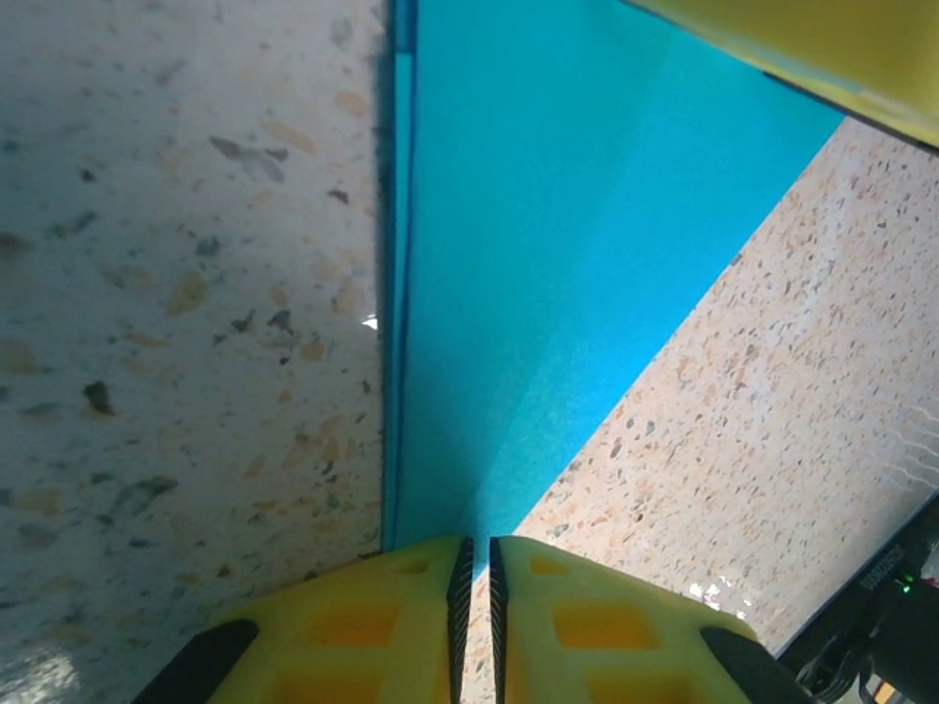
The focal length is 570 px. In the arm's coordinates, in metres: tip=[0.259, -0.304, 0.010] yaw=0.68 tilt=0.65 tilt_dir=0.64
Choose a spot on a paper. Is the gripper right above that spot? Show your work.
Paper: at (543, 264)
Going straight down, the gripper lands at: (468, 551)
Gap right in the picture ≈ 0.013 m
Gap up in the picture ≈ 0.048 m
Picture right, in the arm's axes = (cos(yaw), sin(yaw)) = (cos(0.68), sin(0.68)) = (0.778, 0.629)
Picture up, in the arm's axes = (-sin(yaw), cos(yaw)) = (-0.629, 0.778)
Move = gap right × picture right + gap up × picture up = 0.013 × (0.778, 0.629) + 0.048 × (-0.629, 0.778) = (-0.020, 0.046) m
Target = tip + move = (0.259, -0.304) + (-0.020, 0.046) = (0.239, -0.258) m
Length of the move = √((-0.020)² + 0.046²) = 0.050 m
Lined up (within 0.02 m)? 0.050 ≥ 0.02, so no
